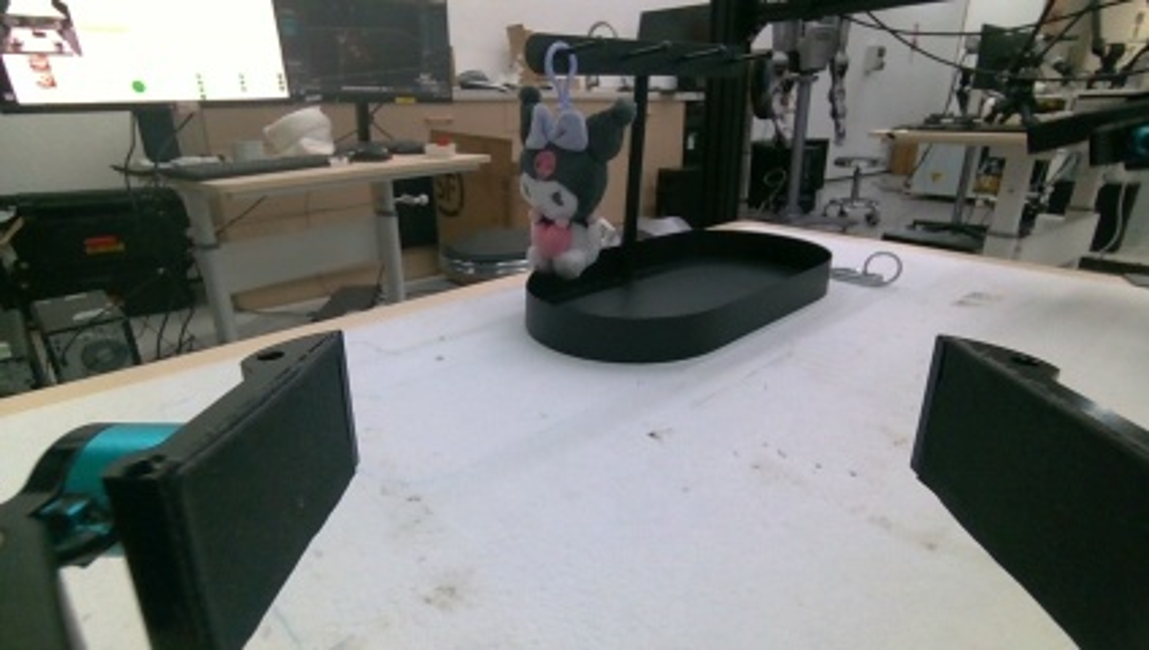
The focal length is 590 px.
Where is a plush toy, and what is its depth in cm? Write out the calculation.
Location: (573, 142)
Opposite edges: (553, 273), (576, 112)
Apparent span = √((576 - 553)² + (273 - 112)²) = 163 px
True span ≈ 11.7 cm
Distance from the camera = focal length · true span / apparent span = 590 · 11.7 / 163 = 42.3 cm
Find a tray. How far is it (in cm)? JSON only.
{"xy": [676, 291], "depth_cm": 50.2}
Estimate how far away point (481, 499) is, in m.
0.242
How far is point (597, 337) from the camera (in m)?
0.362
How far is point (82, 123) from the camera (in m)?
2.420
